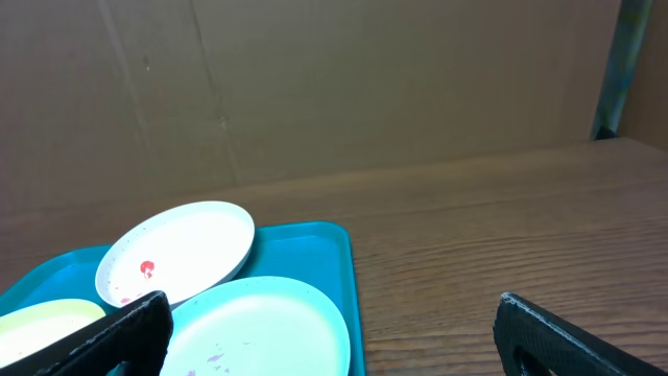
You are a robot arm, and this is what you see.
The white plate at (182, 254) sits 15.5 in from the gripper's fingertips.
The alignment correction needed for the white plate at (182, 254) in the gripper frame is 7.6 in left and 7.4 in down.
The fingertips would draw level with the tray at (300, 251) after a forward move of 11.0 in.
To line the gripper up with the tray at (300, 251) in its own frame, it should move 1.6 in left and 7.0 in down.
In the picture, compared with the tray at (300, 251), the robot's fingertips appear lower.
